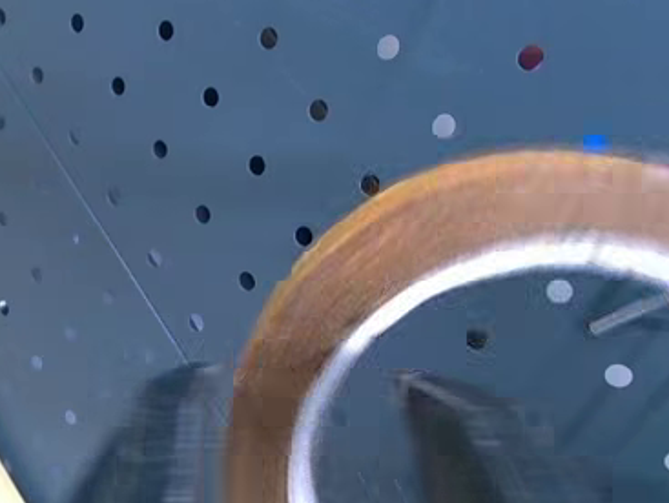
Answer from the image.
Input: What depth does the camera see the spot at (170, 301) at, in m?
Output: The camera is 0.223 m from the spot at (170, 301).
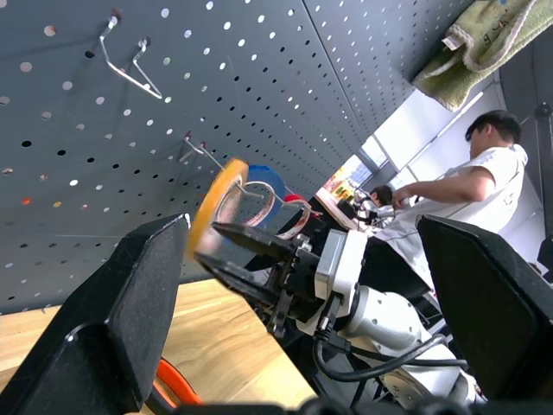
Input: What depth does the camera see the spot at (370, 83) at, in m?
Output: The camera is 0.562 m from the spot at (370, 83).
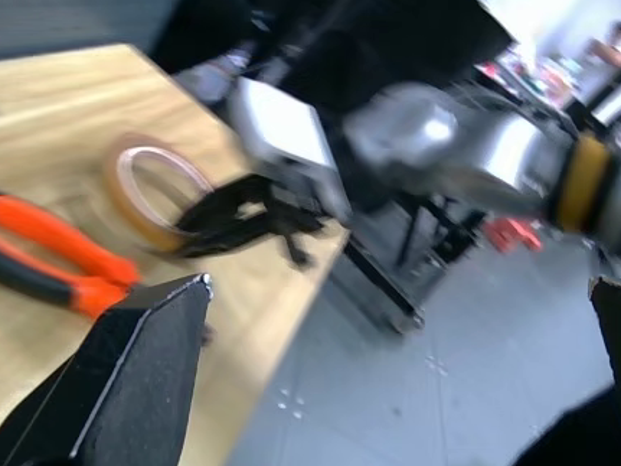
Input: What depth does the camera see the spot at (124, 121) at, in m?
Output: The camera is 0.490 m from the spot at (124, 121).
